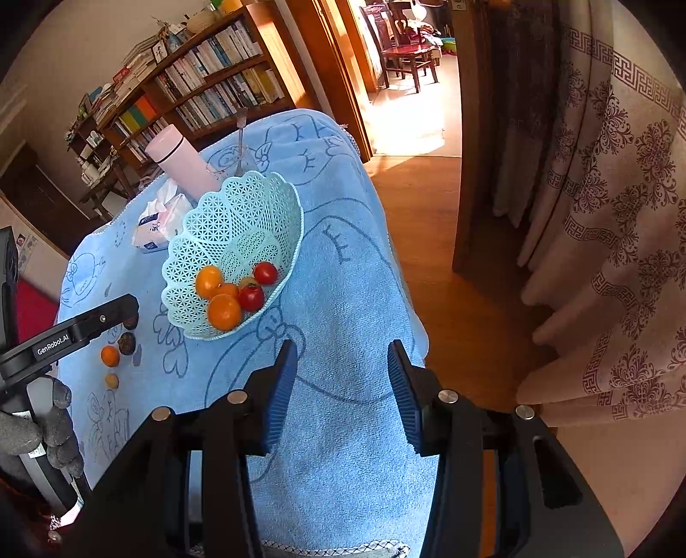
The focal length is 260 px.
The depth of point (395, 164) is 137 centimeters.
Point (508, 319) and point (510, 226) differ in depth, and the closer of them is point (508, 319).
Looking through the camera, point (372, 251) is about 25 centimeters away.
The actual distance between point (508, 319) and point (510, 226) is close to 43 centimeters.
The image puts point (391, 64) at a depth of 203 centimeters.
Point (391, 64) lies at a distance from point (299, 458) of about 310 centimeters.
